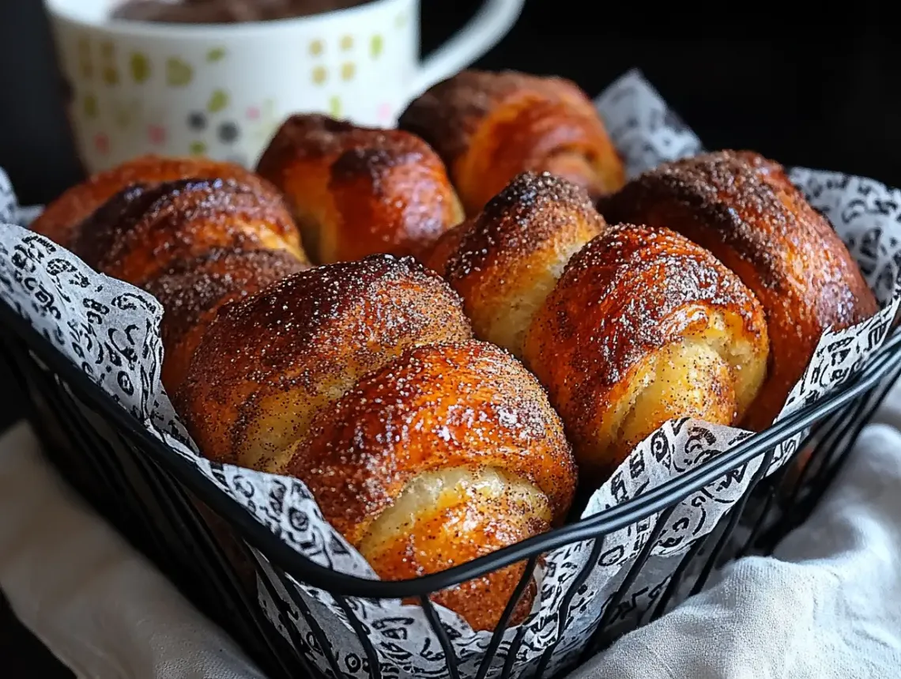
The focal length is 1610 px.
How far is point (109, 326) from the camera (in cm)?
36.7
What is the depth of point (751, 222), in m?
0.396
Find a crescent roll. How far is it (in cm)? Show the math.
Location: (758, 253)
Opposite edges: (680, 161), (825, 329)
Span in pixels = sqrt((825 - 680)^2 + (329 - 161)^2) = 222 px
Real span: about 5.5 cm
Distance from the camera = focal length * real span / span in pixels = 1610 * 5.5 / 222 = 39.9 cm
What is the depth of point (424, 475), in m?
0.337
